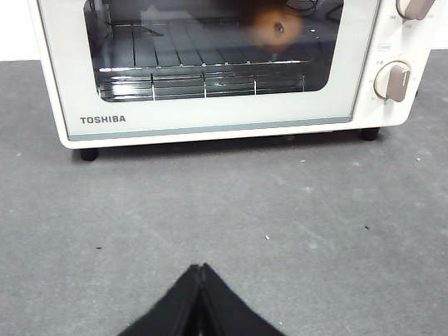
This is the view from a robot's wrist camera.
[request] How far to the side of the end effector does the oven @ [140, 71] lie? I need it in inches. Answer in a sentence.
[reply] Seen from the wrist camera, the oven @ [140, 71] is offset from the fingertips by 2.1 inches to the left.
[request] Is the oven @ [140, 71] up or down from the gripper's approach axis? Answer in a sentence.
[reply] For pointing at the oven @ [140, 71], the required vertical shift in the tool frame is up.
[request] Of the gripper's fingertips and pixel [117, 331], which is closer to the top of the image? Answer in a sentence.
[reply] The gripper's fingertips are closer to the top edge than pixel [117, 331].
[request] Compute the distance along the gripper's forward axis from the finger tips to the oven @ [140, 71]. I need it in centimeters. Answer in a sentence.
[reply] The oven @ [140, 71] lies ahead of the gripper tips, along the gripper axis, by 25.3 centimeters.
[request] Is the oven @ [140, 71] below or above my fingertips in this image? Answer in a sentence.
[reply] The oven @ [140, 71] appears above the fingertips in the image.
